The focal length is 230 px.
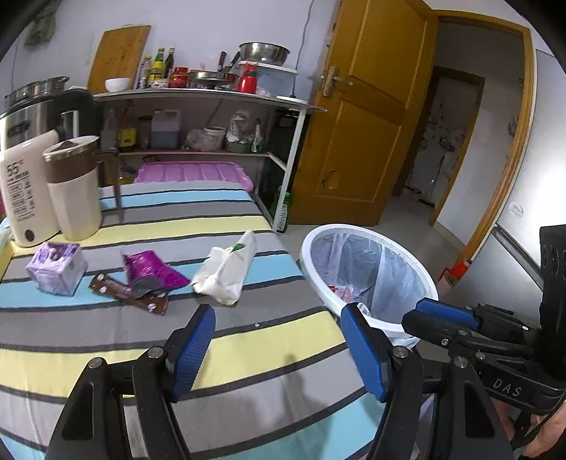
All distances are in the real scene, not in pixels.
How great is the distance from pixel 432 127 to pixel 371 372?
3.632 metres

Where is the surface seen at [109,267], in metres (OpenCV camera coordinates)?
(-0.212, 0.041, 0.211)

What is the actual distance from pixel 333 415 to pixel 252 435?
70 mm

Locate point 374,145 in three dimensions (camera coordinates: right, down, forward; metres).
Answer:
(0.586, -0.552, 1.298)

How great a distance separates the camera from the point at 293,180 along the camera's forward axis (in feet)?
4.194

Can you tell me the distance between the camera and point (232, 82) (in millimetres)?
814

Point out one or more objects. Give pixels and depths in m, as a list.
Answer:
- bin (420,273): 0.352 m
- white packet (225,271): 0.202 m

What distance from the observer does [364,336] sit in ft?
0.274

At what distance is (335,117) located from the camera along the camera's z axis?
1110 mm

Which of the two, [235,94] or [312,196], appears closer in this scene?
[235,94]

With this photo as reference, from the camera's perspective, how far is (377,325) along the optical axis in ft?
0.734

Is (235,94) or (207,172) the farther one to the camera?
(207,172)

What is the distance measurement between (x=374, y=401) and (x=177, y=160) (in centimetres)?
129.6

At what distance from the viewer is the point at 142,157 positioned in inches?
40.74

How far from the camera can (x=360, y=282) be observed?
46.4cm

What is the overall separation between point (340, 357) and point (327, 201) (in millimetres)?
1293

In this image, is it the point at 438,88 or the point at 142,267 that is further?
the point at 438,88

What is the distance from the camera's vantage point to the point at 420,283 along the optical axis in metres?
0.344
